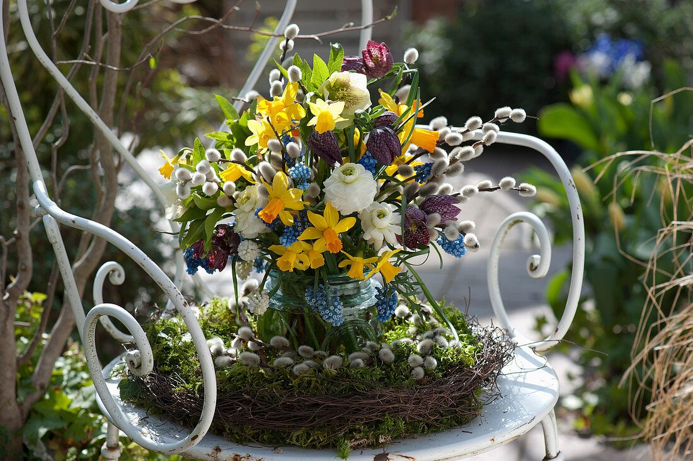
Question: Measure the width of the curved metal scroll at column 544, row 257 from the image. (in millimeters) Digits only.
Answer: 92

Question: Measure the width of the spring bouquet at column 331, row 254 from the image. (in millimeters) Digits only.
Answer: 355

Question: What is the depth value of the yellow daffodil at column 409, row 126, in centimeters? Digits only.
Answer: 88.5

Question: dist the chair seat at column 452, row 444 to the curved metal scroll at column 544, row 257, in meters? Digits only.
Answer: 0.226

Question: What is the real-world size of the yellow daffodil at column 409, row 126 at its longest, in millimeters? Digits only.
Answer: 74

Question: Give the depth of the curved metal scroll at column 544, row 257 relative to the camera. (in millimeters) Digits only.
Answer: 979

